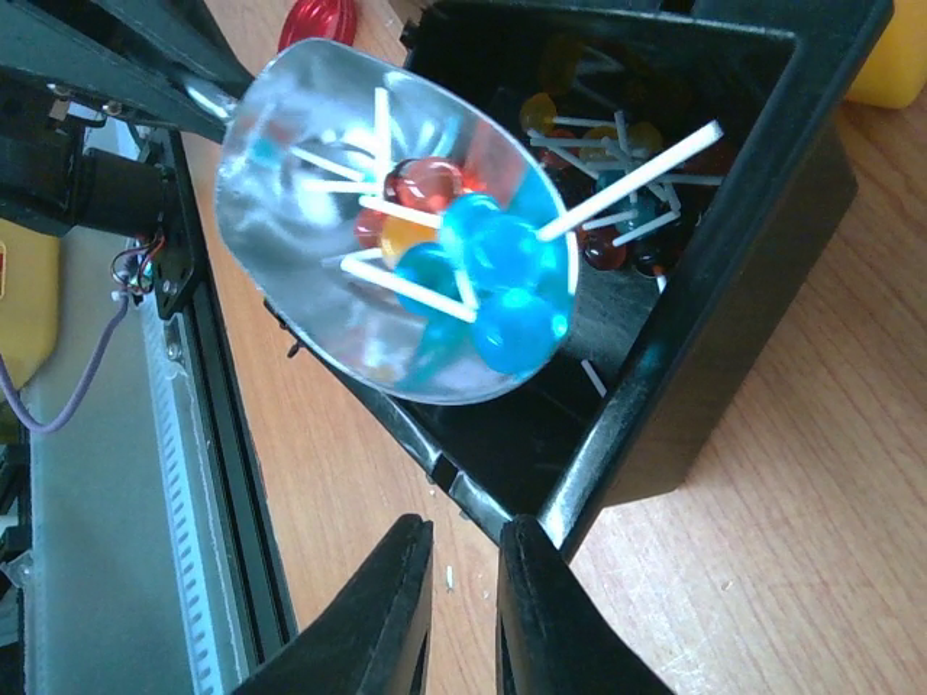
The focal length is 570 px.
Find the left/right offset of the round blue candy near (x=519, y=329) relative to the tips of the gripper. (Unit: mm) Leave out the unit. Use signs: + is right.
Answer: +8
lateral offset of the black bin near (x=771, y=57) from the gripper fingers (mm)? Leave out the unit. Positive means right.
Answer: +54
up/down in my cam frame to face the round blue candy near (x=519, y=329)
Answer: up
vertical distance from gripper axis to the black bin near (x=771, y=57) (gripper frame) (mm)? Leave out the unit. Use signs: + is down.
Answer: -75
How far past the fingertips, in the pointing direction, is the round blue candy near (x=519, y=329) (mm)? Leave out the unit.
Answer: 23
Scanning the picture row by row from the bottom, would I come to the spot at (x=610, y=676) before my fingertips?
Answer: yes
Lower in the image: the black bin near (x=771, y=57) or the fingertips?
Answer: the fingertips
